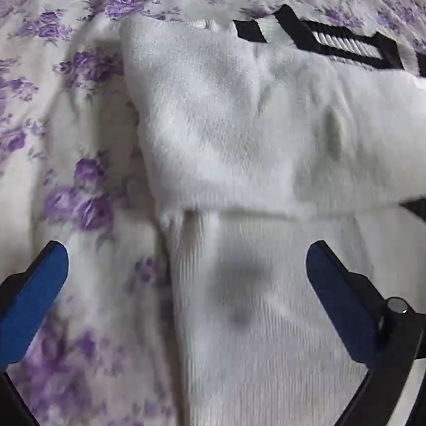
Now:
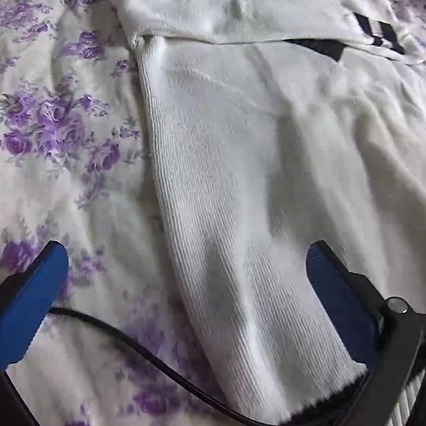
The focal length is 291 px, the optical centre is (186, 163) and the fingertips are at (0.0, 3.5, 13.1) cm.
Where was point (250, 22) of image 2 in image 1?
[351, 168]
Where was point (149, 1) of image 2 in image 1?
[196, 114]
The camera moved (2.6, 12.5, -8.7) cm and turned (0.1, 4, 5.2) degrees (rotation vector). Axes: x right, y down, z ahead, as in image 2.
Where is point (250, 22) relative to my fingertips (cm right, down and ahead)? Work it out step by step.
Match in image 1: (351, 168)
Lens distortion: too large to triangulate
Depth ≈ 24.2 cm
Right of the camera ≈ 5.9 cm
Down from the camera ≈ -13.0 cm
Offset = (right, down, depth) - fingertips = (5.9, -13.0, 24.2) - (0.0, 3.5, 13.1) = (5.9, -16.5, 11.1) cm
Is that point where the fingertips would close? no
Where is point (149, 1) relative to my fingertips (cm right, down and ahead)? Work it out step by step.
Match in image 1: (196, 114)
Lens distortion: too large to triangulate
Depth ≈ 24.0 cm
Right of the camera ≈ -3.5 cm
Down from the camera ≈ -15.2 cm
Offset = (right, down, depth) - fingertips = (-3.5, -15.2, 24.0) - (0.0, 3.5, 13.1) = (-3.5, -18.7, 10.9) cm
Is that point where the fingertips would close? no
